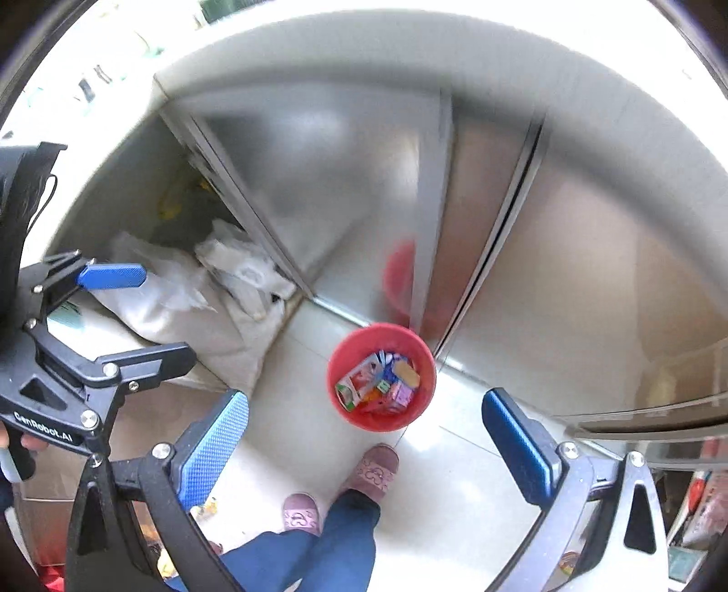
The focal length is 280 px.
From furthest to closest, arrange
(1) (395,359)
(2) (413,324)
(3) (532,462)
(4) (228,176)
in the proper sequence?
(1) (395,359)
(2) (413,324)
(4) (228,176)
(3) (532,462)

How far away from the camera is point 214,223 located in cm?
49.6

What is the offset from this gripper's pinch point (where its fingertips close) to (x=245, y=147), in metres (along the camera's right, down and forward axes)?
(-0.124, -0.199, 0.092)

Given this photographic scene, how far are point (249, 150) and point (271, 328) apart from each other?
1.665 feet

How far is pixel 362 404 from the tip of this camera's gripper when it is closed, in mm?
506

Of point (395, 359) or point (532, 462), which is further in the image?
point (395, 359)

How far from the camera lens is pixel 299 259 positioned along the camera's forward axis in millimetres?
521

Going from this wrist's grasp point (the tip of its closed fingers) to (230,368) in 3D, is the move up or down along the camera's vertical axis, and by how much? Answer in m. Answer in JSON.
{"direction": "down", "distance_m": 0.109}

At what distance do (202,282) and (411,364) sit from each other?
1.615ft

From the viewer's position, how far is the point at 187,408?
47.1 cm

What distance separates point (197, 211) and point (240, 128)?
0.34 metres

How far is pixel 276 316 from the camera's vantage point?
677mm

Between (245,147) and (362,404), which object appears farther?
(362,404)

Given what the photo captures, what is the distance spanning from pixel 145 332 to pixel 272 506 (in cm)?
62.7

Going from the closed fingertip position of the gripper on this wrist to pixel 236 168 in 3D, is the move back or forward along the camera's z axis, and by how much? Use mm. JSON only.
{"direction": "forward", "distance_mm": 144}

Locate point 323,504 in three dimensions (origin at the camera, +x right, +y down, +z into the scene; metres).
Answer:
(-0.126, 0.551, 0.628)

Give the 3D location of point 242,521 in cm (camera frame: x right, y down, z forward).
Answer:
(-40.5, 68.5, 62.4)

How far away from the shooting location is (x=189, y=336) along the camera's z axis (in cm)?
46.3

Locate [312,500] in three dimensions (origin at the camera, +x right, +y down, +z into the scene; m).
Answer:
(-0.157, 0.539, 0.629)

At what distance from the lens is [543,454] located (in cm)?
6.0

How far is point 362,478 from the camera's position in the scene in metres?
0.59

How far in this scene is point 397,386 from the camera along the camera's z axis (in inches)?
24.21

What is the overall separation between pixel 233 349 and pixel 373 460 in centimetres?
44.3

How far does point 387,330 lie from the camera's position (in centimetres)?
54.2

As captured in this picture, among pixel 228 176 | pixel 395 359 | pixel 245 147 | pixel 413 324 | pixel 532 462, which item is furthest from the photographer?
pixel 395 359

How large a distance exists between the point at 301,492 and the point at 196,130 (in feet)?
2.76
